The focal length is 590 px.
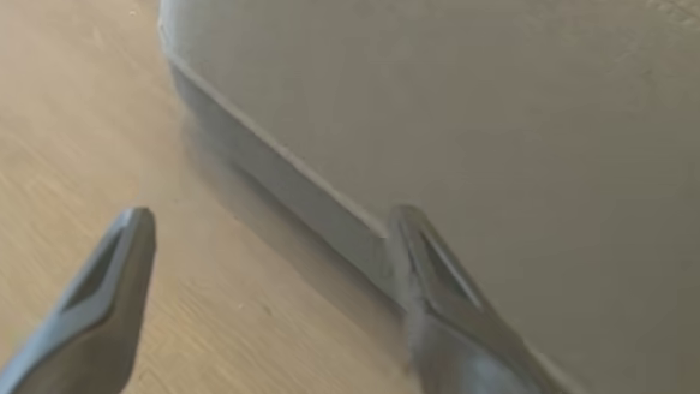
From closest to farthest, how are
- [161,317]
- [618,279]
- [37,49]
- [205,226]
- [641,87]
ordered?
[641,87] → [618,279] → [161,317] → [205,226] → [37,49]

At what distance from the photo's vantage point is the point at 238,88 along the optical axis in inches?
18.01

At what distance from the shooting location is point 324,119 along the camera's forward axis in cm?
42.6

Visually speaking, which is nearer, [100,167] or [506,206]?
[506,206]

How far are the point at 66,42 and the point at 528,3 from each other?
1.745 ft

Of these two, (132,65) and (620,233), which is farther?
(132,65)

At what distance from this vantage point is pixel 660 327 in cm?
35.6

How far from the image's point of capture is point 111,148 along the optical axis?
557mm

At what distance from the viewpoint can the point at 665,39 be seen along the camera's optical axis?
1.008 ft

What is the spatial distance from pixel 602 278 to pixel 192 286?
12.08 inches

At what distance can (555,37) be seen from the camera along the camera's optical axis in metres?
0.327

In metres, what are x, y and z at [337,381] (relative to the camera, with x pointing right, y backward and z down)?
(-0.011, -0.484, 0.147)

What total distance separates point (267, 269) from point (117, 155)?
187mm

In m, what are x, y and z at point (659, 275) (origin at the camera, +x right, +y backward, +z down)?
(0.170, -0.345, 0.043)

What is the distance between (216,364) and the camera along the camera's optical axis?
0.453m

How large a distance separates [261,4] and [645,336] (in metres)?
0.325

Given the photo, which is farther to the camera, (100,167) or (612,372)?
(100,167)

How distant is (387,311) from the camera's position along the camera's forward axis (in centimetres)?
54.6

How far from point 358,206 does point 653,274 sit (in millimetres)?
193

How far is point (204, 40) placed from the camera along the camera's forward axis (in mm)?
456

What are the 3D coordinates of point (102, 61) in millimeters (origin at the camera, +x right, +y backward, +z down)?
(-283, -635, -154)

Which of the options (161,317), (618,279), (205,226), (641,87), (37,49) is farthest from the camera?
(37,49)

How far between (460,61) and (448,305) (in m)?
0.289
